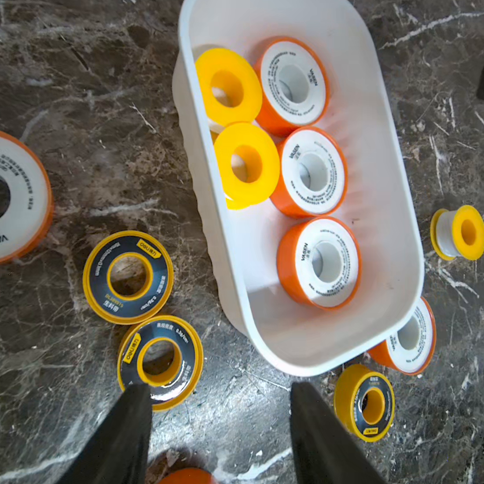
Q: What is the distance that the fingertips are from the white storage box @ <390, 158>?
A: Approximately 21.3 cm.
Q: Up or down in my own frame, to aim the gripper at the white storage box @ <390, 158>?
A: Up.
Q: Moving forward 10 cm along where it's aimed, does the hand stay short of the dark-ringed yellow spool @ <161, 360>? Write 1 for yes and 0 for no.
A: 0
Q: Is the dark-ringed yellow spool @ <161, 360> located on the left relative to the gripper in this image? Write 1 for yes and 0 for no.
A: 1
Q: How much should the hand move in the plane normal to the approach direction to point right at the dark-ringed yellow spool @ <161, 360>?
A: 4.0 cm to the left, 8.4 cm down.
